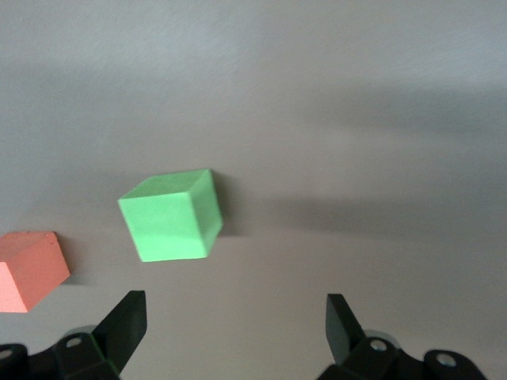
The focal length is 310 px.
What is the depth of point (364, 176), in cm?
27.5
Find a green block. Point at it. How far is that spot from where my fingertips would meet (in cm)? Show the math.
Where the fingertips would meet: pixel (236, 309), depth ~ 16.4 cm
Green block: pixel (171, 211), depth ~ 24.3 cm
Forward = object depth - fingertip depth = 24.3 - 16.4 = 7.9 cm
Right of the fingertips ~ -5.7 cm
Down from the fingertips ~ -4.8 cm
Straight-line distance = sqrt(forward**2 + right**2 + down**2) = sqrt(7.9**2 + (-5.7)**2 + (-4.8)**2) = 10.9 cm
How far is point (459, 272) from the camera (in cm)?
29.9
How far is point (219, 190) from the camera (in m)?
0.295
